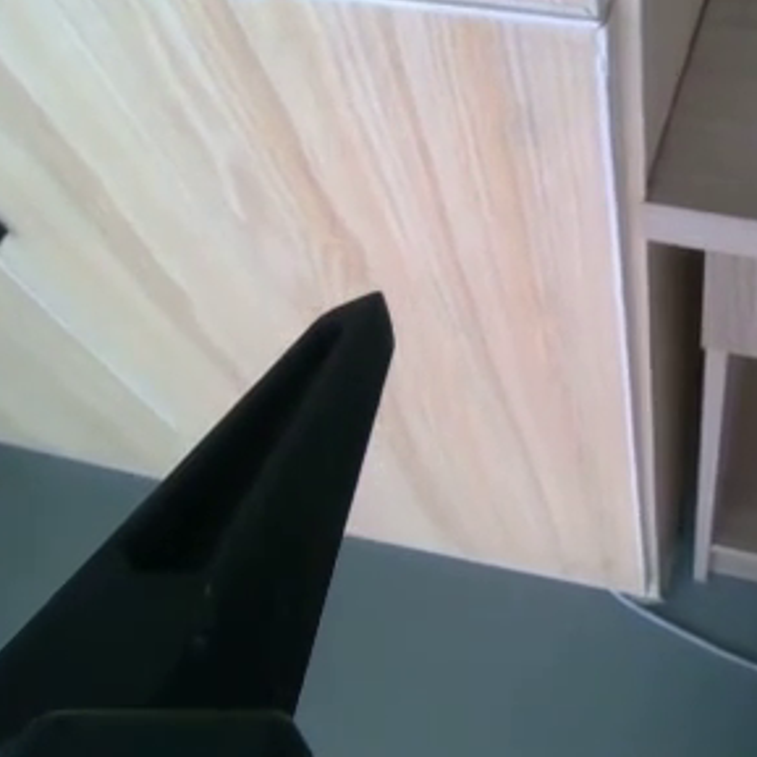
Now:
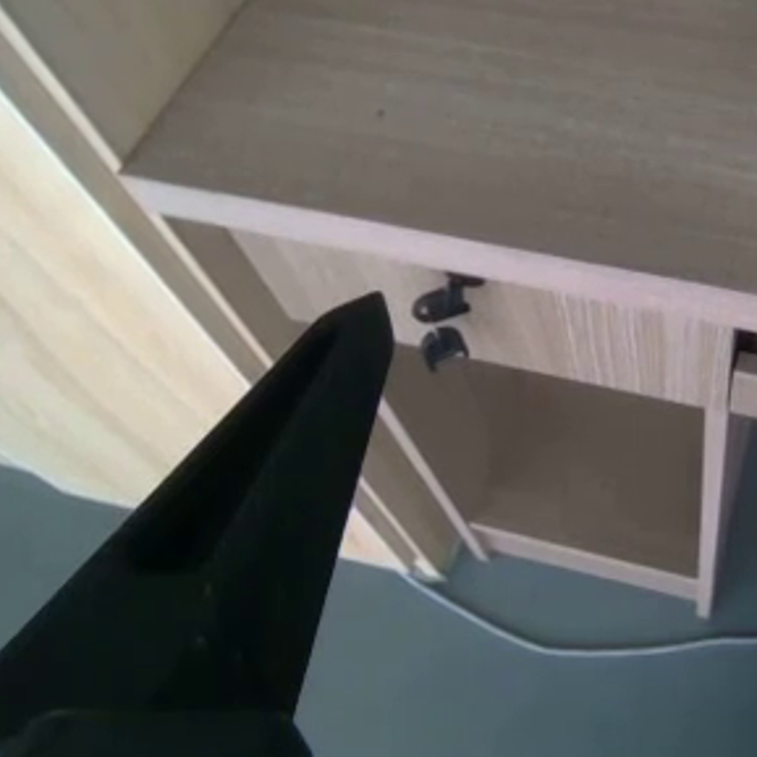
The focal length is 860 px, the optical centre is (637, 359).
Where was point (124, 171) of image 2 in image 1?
[649, 199]
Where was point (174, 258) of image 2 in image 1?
[638, 285]
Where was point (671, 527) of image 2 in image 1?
out of view
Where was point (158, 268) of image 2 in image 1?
[624, 300]
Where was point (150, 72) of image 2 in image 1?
[665, 92]
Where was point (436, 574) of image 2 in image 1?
[656, 596]
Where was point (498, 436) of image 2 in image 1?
[730, 454]
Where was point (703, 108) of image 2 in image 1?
out of view
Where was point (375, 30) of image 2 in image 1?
out of view
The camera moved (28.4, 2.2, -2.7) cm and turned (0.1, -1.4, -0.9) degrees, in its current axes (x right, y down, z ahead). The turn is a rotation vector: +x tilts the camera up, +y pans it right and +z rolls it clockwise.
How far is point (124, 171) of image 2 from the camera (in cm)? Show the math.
Same point in image 1: (649, 199)
Lens distortion: small
Without the rotation = (649, 199) rotated by (-0.1, 1.4, 0.9) degrees = (673, 201)
Parallax in x = 673 - 124 = 549 px
Pixels from centre = 673 - 637 = 36 px
Depth = (focal length * move right - pixels from centre * move ahead) / parallax = (860 * 28.4 - 36 * (-2.7)) / 549 = (24424 - (-97.2)) / 549 = 24521.2 / 549 = 44.7 cm
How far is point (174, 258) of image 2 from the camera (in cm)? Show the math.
Same point in image 1: (638, 285)
Lens distortion: small
Without the rotation = (638, 285) rotated by (-0.1, 1.4, 0.9) degrees = (660, 287)
Parallax in x = 660 - 174 = 486 px
Pixels from centre = 660 - 637 = 23 px
Depth = (focal length * move right - pixels from centre * move ahead) / parallax = (860 * 28.4 - 23 * (-2.7)) / 486 = (24424 - (-62.1)) / 486 = 24486.1 / 486 = 50.4 cm
